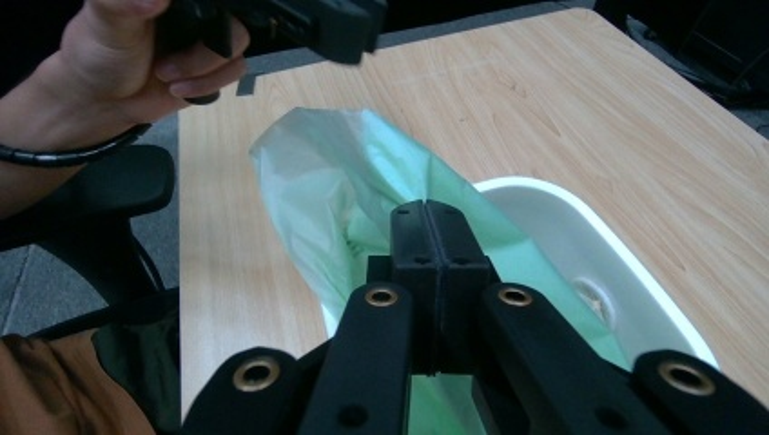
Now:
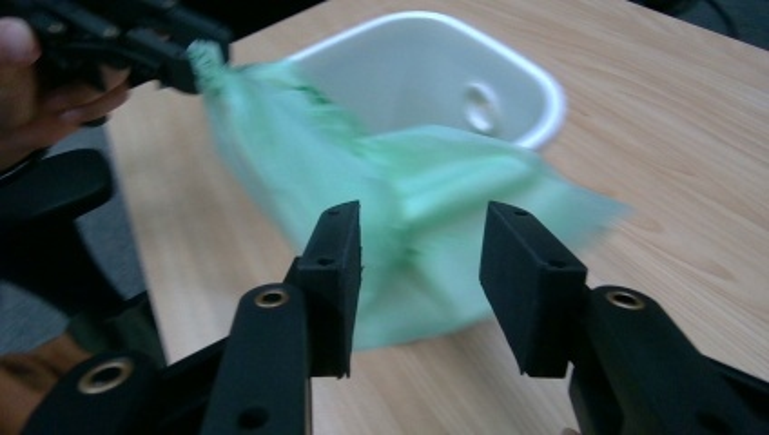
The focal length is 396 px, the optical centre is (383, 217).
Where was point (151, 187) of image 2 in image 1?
[207, 207]
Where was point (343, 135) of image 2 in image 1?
hidden
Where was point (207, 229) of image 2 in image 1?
[252, 276]
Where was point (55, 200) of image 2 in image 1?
[114, 197]
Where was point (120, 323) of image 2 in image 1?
[144, 339]
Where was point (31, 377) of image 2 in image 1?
[49, 383]
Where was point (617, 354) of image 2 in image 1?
on the gripper
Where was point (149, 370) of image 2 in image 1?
on the gripper
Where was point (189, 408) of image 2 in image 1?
on the gripper
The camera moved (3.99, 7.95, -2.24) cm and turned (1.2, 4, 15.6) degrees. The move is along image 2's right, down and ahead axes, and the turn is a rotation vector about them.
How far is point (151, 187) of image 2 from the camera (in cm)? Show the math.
Match in image 1: (207, 207)
Lens distortion: small
Without the rotation = (207, 207) rotated by (-1.2, -4, -15.6) degrees = (178, 268)
Shift in y = 268 - 187 = 81 px
Pixels from centre = 268 - 217 = 51 px
Depth = (focal length * move down - pixels from centre * move ahead) / shift = (396 * 7.95 - 51 * (-2.24)) / 81 = (3148.2 - (-114.24)) / 81 = 3262.44 / 81 = 40.3 cm
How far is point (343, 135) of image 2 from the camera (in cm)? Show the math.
Match in image 1: hidden, so can't triangulate
Depth ~ 17.0 cm
